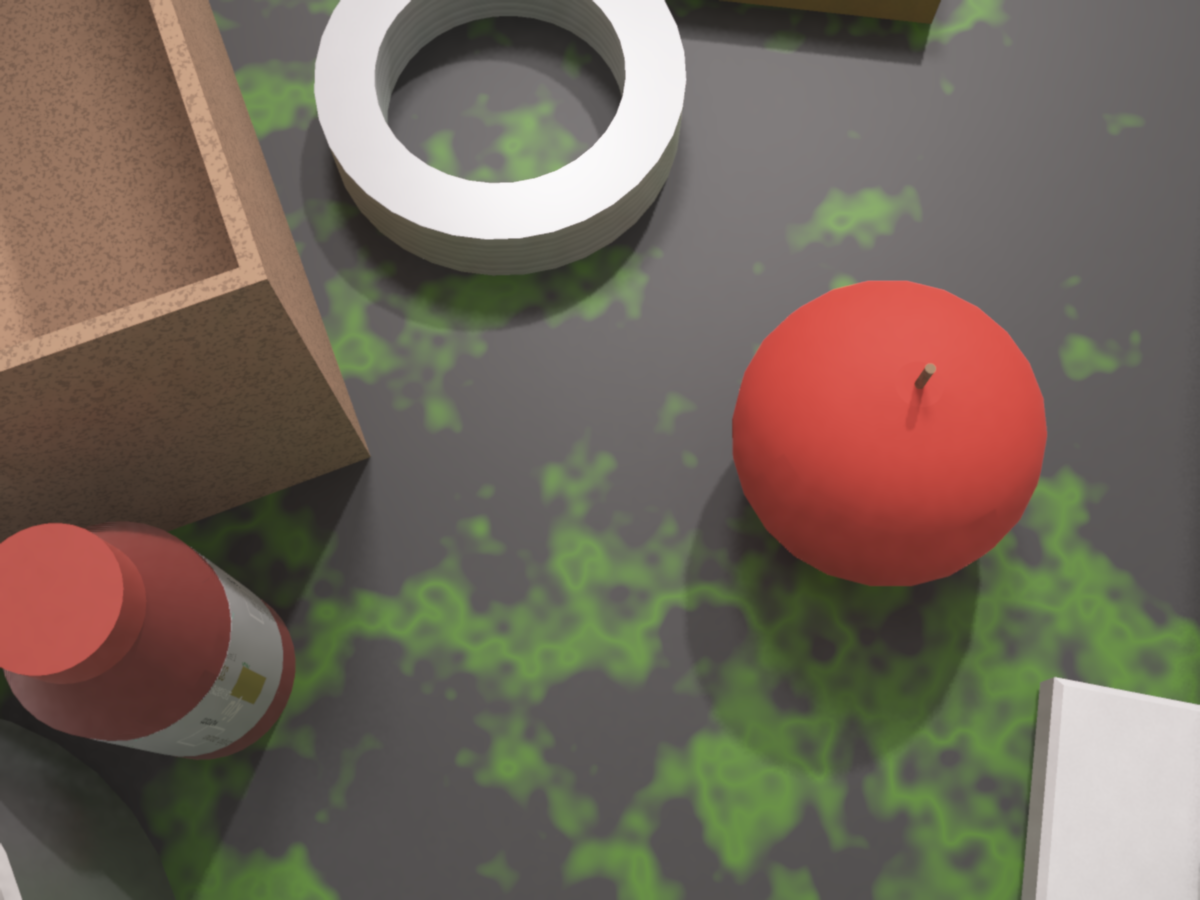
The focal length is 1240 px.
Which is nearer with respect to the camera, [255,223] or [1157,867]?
[255,223]

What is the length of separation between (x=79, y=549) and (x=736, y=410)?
0.161 meters

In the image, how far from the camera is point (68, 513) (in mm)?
318

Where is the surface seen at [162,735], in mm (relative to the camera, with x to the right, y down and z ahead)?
(-99, 65, 282)

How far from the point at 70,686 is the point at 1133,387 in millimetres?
299

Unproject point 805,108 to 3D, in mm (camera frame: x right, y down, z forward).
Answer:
(66, -110, 399)

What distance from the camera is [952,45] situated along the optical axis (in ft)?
1.334

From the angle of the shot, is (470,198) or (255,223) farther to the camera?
(470,198)

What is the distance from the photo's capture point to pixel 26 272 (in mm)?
378

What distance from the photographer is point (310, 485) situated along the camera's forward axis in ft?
1.184

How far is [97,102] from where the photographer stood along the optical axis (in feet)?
1.299

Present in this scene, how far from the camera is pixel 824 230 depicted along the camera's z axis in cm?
38.6

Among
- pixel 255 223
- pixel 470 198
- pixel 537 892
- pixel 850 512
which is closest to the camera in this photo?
pixel 255 223

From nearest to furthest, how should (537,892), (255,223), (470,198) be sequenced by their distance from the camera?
(255,223) → (537,892) → (470,198)

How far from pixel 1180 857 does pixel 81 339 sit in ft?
0.946

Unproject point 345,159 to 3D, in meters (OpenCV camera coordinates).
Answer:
(-0.075, -0.086, 0.366)

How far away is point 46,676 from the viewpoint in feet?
0.785

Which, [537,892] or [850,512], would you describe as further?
[537,892]

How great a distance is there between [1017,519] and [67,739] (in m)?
0.259

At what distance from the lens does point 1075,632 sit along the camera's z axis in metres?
0.348

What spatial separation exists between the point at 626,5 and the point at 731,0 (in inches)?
1.82

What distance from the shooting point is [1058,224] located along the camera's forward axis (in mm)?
387

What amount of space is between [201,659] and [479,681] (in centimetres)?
9.3
